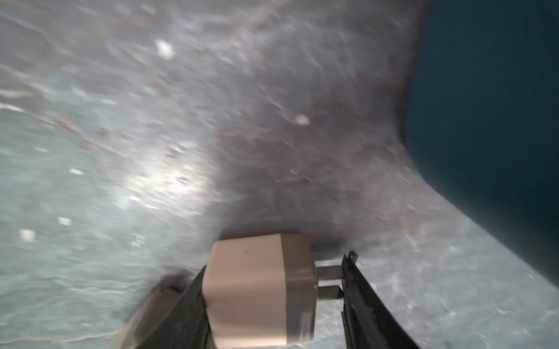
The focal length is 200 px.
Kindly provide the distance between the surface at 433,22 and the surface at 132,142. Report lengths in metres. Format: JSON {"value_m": 0.117}
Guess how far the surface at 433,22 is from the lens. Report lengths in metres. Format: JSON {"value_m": 0.066}
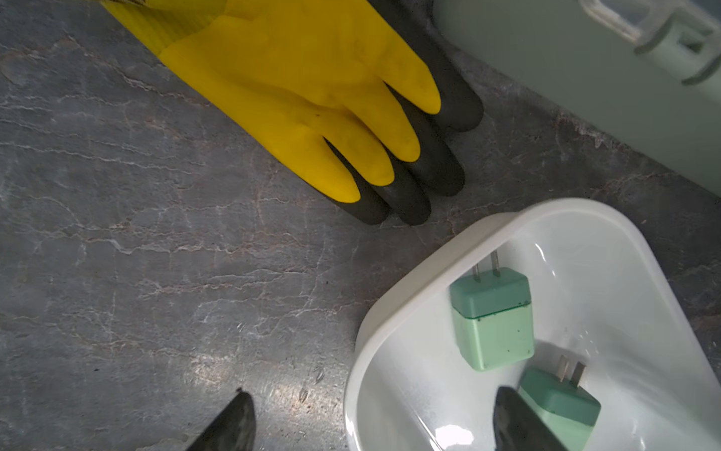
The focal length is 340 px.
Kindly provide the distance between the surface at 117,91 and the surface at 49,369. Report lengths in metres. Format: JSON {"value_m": 0.148}
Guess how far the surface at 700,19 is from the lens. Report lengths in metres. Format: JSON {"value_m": 0.093}
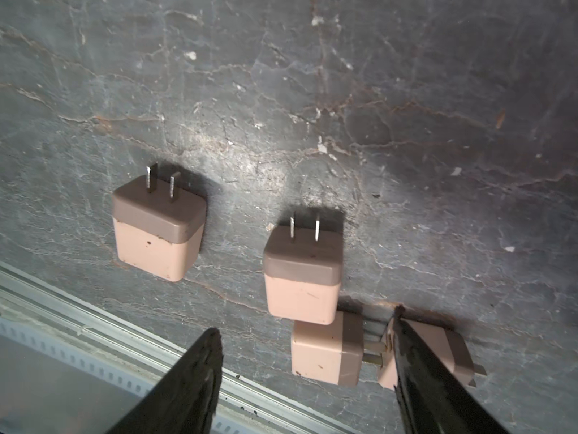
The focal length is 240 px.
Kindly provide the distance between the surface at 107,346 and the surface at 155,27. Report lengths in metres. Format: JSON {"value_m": 0.272}
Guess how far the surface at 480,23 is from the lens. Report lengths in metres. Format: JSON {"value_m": 0.086}
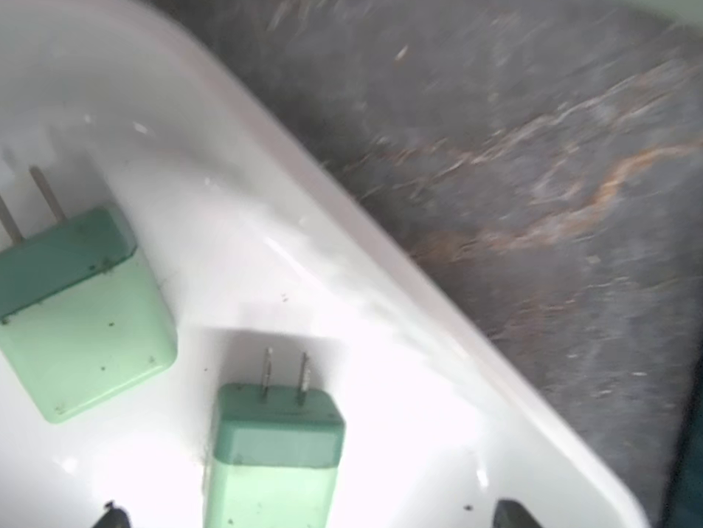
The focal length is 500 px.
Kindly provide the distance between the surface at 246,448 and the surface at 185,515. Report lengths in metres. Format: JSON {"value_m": 0.048}
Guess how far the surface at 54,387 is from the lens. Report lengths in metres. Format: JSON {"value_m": 0.126}
